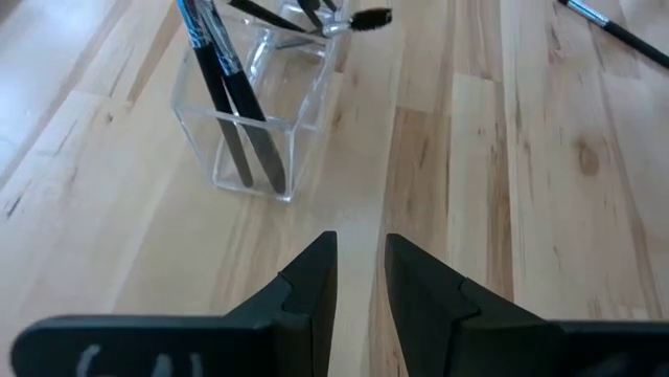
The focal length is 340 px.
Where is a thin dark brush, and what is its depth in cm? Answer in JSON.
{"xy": [372, 19], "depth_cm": 13.5}
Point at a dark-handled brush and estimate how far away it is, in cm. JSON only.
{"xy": [617, 30], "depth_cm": 32.1}
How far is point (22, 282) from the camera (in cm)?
17.6
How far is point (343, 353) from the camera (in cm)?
18.0
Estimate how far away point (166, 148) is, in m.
0.219
